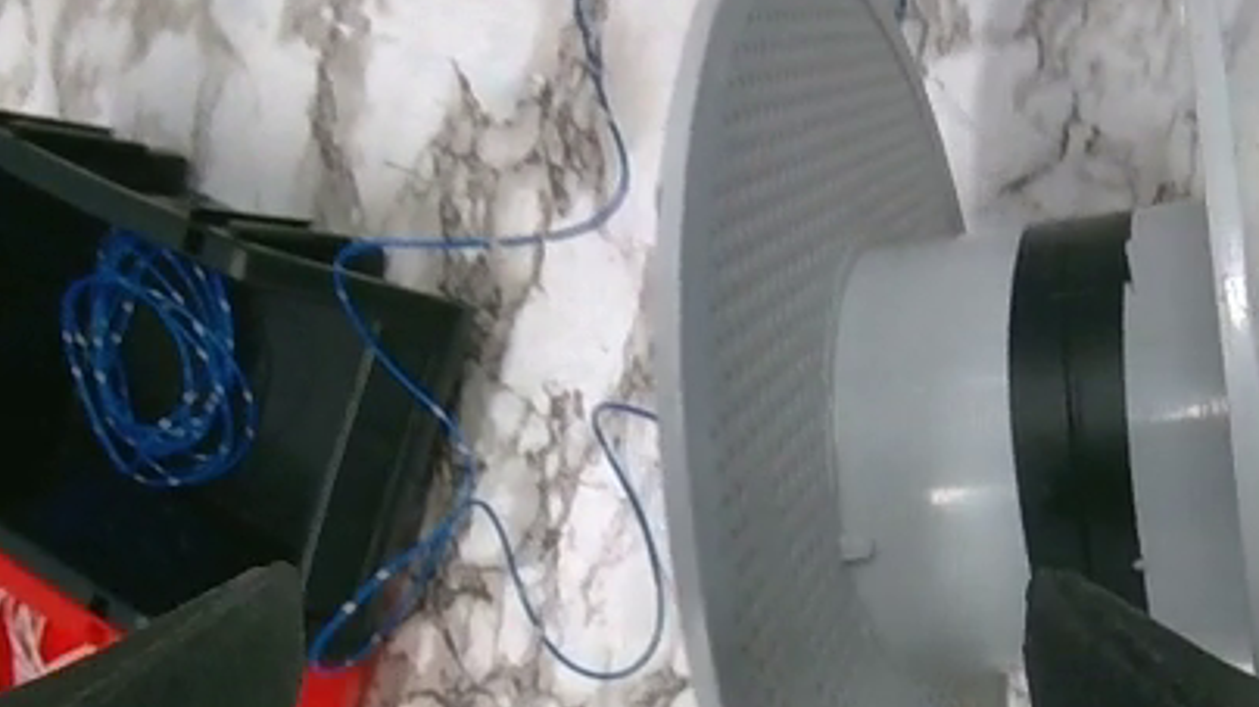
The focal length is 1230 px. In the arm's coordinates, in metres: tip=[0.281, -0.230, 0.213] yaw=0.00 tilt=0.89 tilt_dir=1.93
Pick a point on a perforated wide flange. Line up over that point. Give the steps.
Perforated wide flange: at (774, 204)
Going straight down, the gripper lands at: (982, 478)
Offset right in the image: about 0.002 m
Offset up in the image: about 0.052 m
Image right, in the arm's axes = (cos(yaw), sin(yaw)) = (cos(0.00), sin(0.00)) = (1.000, 0.000)
Image up, in the arm's axes = (-sin(yaw), cos(yaw)) = (0.000, 1.000)
Move = offset right * image right + offset up * image up = 0.002 * (1.000, 0.000) + 0.052 * (0.000, 1.000) = (0.002, 0.052) m
New position = tip + move = (0.281, -0.230) + (0.002, 0.052) = (0.283, -0.178) m
Length of the move = sqrt(0.002^2 + 0.052^2) = 0.052 m
Lined up before the move (within 0.02 m)? 0.052 >= 0.02, so no
